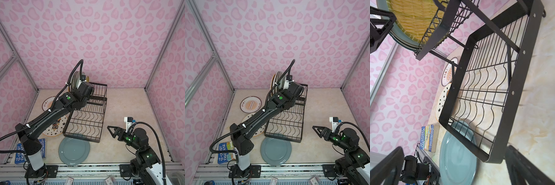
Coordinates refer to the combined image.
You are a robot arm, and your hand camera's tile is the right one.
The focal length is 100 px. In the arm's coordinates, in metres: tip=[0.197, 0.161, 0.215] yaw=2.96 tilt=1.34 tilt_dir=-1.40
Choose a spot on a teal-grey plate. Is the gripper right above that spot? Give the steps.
Teal-grey plate: pixel (456, 160)
Going straight down, the gripper lands at: (548, 166)
Gap right in the picture ≈ -0.269 m
Gap up in the picture ≈ 0.043 m
Picture right, in the arm's axes = (cos(yaw), sin(yaw)) = (cos(2.96), sin(2.96)) = (-0.984, 0.181)
Picture up, in the arm's axes = (-sin(yaw), cos(yaw)) = (-0.181, -0.984)
Move = gap right × picture right + gap up × picture up = -0.269 × (-0.984, 0.181) + 0.043 × (-0.181, -0.984) = (0.257, -0.091) m
Target = tip + move = (0.197, 0.161) + (0.257, -0.091) = (0.454, 0.070) m
Length of the move = √(0.257² + (-0.091)²) = 0.273 m
Lined up (within 0.02 m)? 0.273 ≥ 0.02, so no
